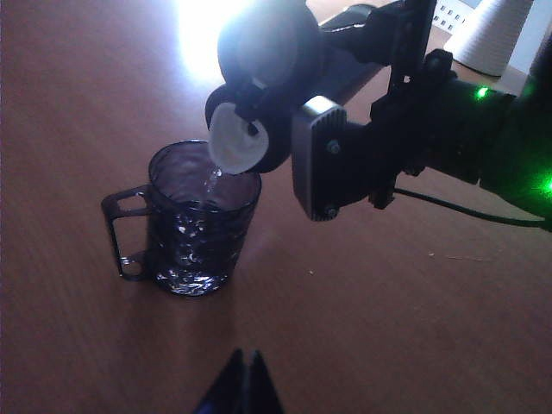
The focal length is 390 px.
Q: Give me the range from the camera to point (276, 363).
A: 11.0 in.
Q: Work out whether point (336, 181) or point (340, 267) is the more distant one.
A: Point (340, 267).
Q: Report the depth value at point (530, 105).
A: Point (530, 105) sits about 7.6 in away.
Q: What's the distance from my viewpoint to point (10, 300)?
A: About 10.2 in.
